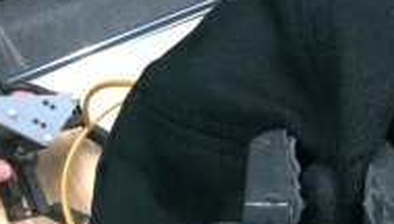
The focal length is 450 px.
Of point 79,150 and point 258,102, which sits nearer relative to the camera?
point 258,102

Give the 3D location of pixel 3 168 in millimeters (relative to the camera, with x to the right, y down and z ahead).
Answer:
(-170, 52, 437)

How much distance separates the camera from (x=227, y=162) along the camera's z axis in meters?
0.129

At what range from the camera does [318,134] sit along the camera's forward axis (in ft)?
0.344

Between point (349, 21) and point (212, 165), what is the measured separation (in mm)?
57

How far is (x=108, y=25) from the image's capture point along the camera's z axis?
5.411 feet

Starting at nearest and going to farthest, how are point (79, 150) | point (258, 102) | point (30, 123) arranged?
point (258, 102)
point (30, 123)
point (79, 150)

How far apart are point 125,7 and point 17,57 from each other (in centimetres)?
39.6

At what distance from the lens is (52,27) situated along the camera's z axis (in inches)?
65.37

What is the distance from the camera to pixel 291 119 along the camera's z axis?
0.369ft

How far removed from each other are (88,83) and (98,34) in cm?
104.7

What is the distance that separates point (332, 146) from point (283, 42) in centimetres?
3.9

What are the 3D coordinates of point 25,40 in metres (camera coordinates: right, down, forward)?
(-0.552, -0.233, 1.628)

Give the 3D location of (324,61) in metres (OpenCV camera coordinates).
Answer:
(0.031, -0.012, 0.107)

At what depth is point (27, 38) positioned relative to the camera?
163.3 cm

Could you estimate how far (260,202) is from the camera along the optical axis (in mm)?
78

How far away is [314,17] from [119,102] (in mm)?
495

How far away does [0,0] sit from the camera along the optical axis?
5.789 feet

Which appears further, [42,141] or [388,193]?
[42,141]

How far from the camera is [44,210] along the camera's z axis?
0.462m

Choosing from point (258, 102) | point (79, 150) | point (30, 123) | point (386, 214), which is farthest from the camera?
point (79, 150)

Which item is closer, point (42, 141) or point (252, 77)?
point (252, 77)

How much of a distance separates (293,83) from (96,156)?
45.6 centimetres
